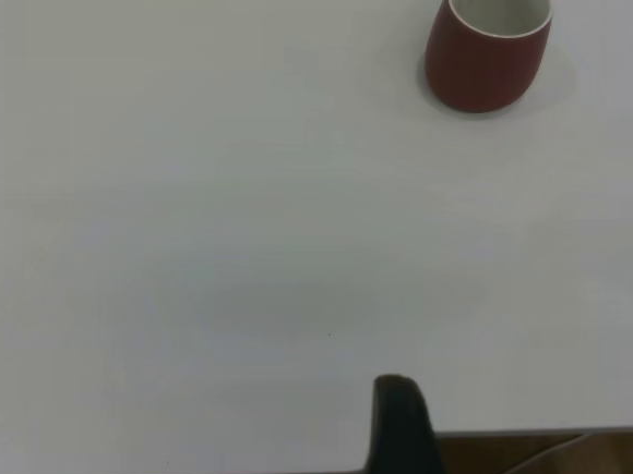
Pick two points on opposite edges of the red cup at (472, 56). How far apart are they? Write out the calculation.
Real span ≈ 9.1 cm
Opposite edges: (425, 56), (541, 56)
Span in pixels = 541 - 425 = 116 px
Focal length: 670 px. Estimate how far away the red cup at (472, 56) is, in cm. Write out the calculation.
Depth = focal length · real span / span in pixels = 670 · 9.1 / 116 = 52.6 cm
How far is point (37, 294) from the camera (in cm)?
50.1
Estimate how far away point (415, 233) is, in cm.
52.1
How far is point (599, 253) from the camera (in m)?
0.513
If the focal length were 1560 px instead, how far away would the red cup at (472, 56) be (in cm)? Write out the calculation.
Depth = focal length · real span / span in pixels = 1560 · 9.1 / 116 = 122.4 cm
